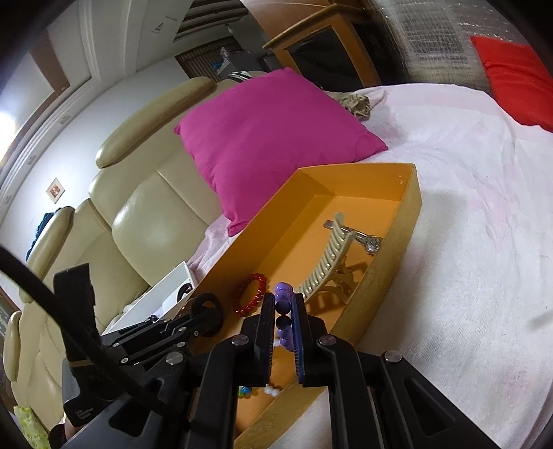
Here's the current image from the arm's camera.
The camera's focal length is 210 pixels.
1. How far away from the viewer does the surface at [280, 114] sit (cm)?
Around 37.7 centimeters.
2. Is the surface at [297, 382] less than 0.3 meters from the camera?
Yes
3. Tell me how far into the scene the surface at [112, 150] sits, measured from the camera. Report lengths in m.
Maybe 0.473 meters.
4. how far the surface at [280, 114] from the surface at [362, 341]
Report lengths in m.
Somewhere around 0.416 meters.
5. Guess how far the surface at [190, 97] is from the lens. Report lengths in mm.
Roughly 566 millimeters from the viewpoint.
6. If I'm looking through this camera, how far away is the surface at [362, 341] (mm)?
I'd estimate 169 millimeters.
